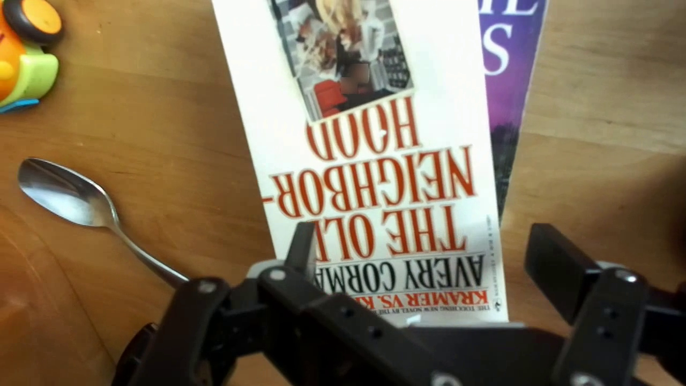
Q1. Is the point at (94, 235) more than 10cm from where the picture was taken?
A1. Yes

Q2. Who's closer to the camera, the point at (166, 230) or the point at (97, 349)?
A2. The point at (166, 230)

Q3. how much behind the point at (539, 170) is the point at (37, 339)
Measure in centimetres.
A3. 10.3cm

